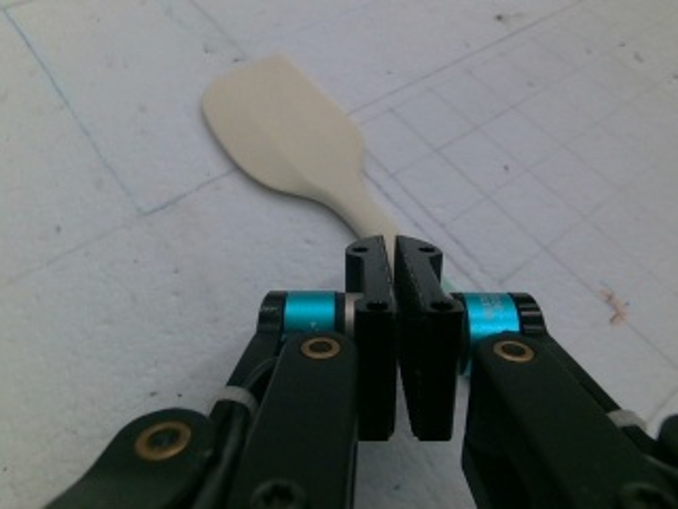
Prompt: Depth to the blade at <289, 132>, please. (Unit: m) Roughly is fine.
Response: 0.16

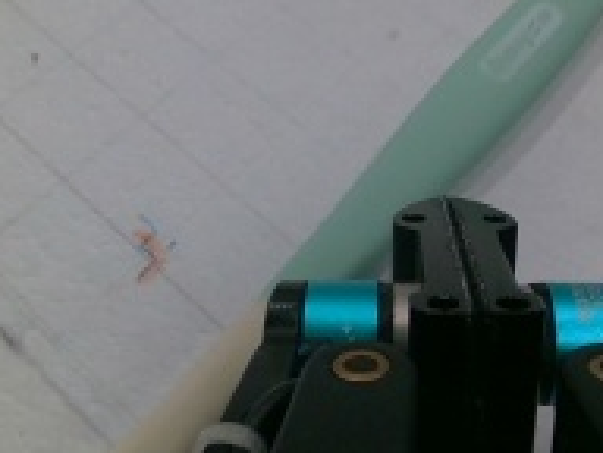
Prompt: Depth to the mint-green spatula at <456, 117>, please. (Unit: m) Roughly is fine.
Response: 0.13

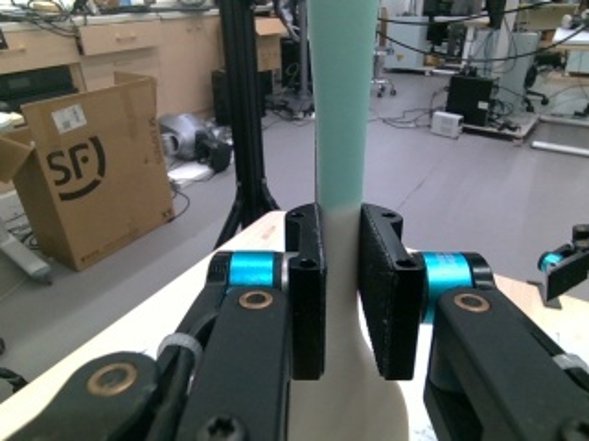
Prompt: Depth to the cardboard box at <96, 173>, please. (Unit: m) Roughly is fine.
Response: 1.57

